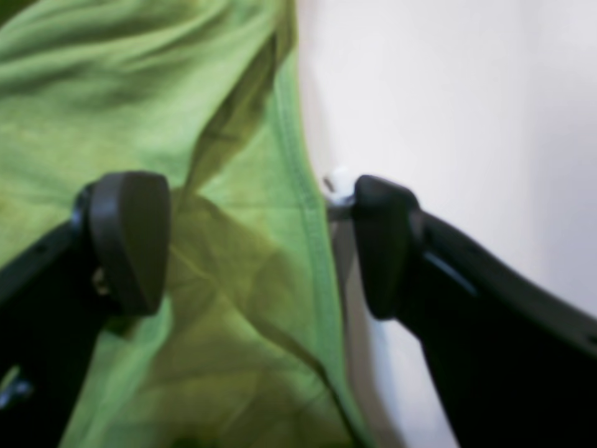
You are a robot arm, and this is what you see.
Query: Less than 4 centimetres between the lens and the shirt located at x=47, y=124? Reply YES or NO.
Result: NO.
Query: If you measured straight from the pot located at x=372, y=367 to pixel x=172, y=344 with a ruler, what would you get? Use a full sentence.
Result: This image doesn't seem to have a pot in it.
